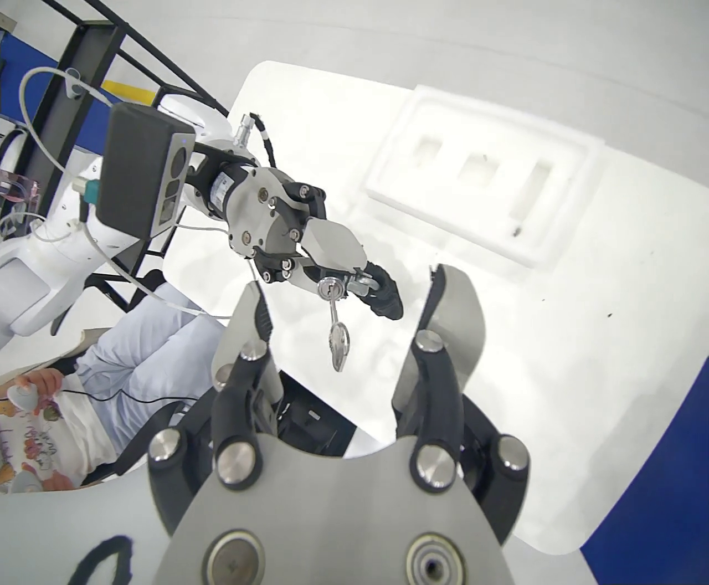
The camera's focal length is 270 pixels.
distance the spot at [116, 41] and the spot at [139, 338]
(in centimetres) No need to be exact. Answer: 79
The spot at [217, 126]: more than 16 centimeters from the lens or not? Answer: Yep.
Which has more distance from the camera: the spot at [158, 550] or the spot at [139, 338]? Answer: spot at [139, 338]
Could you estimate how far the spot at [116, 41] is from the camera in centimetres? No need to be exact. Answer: 62
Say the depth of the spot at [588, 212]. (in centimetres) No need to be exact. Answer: 38
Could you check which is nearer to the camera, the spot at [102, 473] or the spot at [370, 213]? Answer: spot at [370, 213]
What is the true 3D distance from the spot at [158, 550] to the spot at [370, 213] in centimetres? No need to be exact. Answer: 56
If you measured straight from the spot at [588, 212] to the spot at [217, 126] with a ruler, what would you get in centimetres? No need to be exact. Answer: 52
